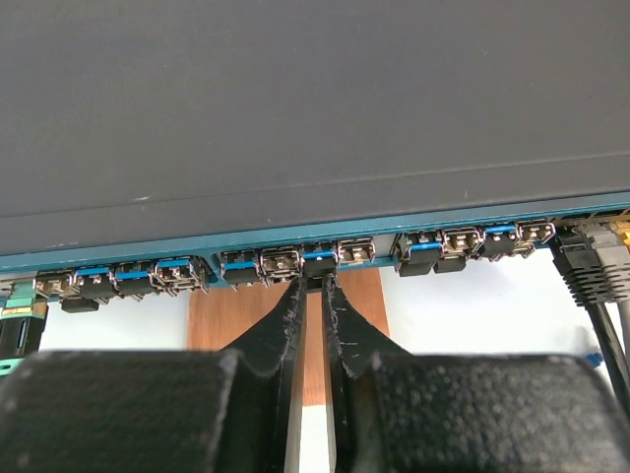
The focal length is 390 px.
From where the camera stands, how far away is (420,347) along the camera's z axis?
41.9 centimetres

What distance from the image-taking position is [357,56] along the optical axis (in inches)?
6.77

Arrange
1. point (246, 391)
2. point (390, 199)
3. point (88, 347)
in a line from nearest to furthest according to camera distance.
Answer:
1. point (246, 391)
2. point (390, 199)
3. point (88, 347)

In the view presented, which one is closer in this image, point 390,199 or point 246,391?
point 246,391

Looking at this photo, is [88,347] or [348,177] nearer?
[348,177]

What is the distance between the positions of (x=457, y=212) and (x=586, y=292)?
64mm

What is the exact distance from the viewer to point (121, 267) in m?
0.139

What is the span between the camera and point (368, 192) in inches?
5.57

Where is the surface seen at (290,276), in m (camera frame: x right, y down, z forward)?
(-0.011, 0.015, 0.154)

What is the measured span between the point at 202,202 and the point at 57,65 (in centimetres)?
10.2

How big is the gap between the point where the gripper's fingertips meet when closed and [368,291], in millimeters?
297

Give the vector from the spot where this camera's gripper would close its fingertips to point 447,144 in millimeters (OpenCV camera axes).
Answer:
(53, -55, 1)

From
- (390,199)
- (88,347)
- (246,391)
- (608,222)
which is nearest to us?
(246,391)

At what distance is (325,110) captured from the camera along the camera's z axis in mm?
158

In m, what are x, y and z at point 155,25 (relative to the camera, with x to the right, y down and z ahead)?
(-0.078, -0.102, 0.182)

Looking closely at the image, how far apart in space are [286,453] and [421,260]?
0.090 metres

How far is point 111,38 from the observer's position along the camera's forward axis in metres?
0.177

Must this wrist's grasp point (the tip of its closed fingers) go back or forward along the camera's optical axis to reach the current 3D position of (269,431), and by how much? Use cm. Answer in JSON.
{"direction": "back", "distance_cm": 9.0}

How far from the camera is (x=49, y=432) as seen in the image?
3.1 centimetres

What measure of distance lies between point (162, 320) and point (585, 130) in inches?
16.51

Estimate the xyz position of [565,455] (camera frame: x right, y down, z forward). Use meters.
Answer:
(0.019, 0.017, 0.029)

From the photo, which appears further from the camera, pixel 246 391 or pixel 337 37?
pixel 337 37

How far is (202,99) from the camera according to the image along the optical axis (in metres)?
0.161

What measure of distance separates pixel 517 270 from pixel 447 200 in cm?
37.3

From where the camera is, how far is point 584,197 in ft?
0.461

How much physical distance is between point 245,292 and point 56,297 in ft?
0.956

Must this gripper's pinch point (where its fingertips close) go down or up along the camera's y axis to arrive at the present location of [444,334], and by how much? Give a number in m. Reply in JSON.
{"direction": "down", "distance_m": 0.087}
